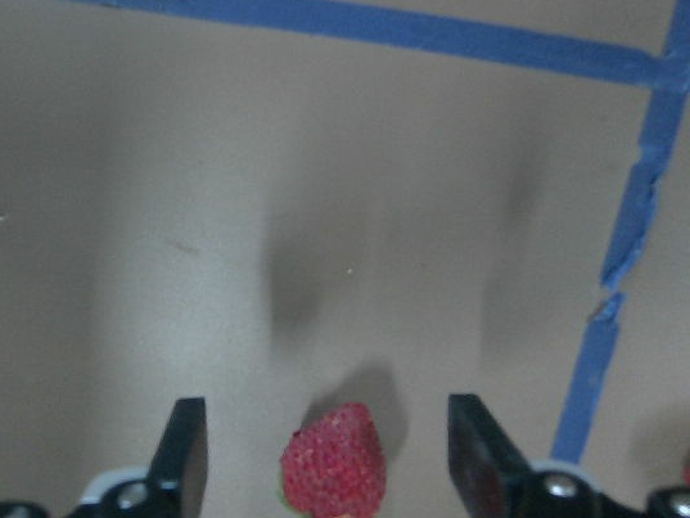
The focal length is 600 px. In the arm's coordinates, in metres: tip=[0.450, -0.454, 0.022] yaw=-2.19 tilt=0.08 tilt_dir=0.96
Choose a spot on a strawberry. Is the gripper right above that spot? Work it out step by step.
Strawberry: at (332, 460)
Where the gripper would land: (327, 385)
Offset right in the picture ≈ 0.002 m
Offset up in the picture ≈ -0.016 m
Picture right, in the arm's axes = (cos(yaw), sin(yaw)) = (cos(-2.19), sin(-2.19)) = (-0.580, -0.814)
Picture up, in the arm's axes = (-sin(yaw), cos(yaw)) = (0.814, -0.580)
Move = offset right × picture right + offset up × picture up = 0.002 × (-0.580, -0.814) + (-0.016) × (0.814, -0.580) = (-0.014, 0.008) m
New position = tip + move = (0.450, -0.454) + (-0.014, 0.008) = (0.436, -0.446) m
Length of the move = √((-0.014)² + 0.008²) = 0.016 m
Lined up (within 0.02 m)? 0.016 < 0.02, so yes
